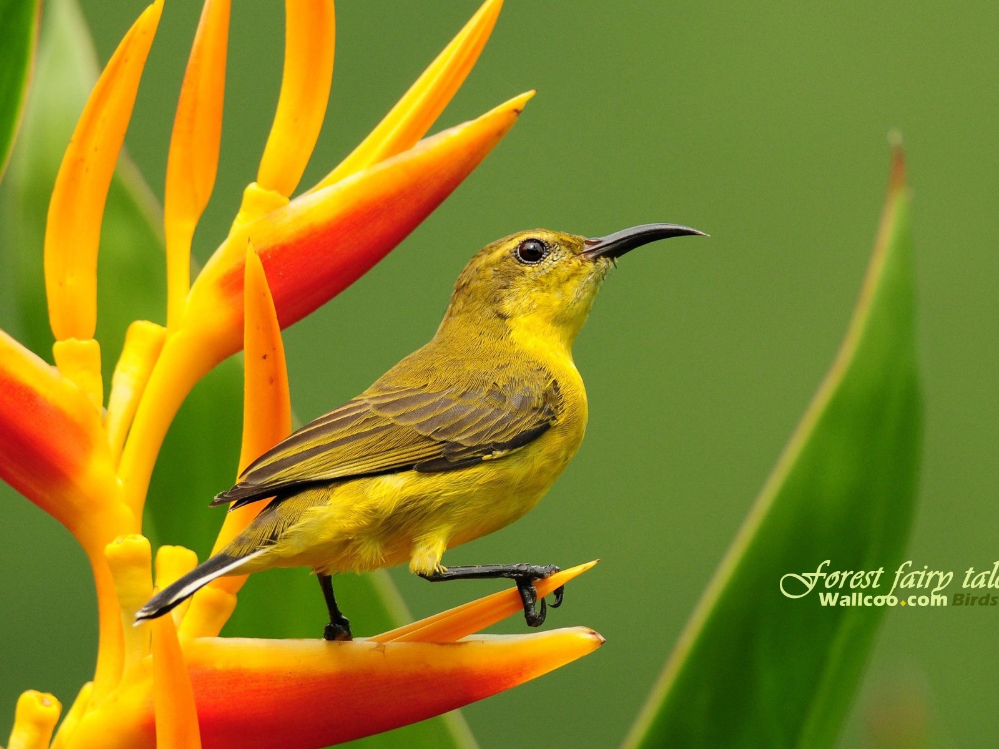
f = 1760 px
1. How far back from the lens is the yellow sunbird?
1) 0.551 m 2) 0.264 m
2)
2. Which lies at the greater depth: pixel (751, 570) or the pointed orange petal at (339, 230)?
1) pixel (751, 570) 2) the pointed orange petal at (339, 230)
1)
3. How far from the camera would you say the orange flower spike at (256, 437) is?
1) 0.109 m 2) 0.225 m 3) 0.053 m 4) 0.025 m
2)
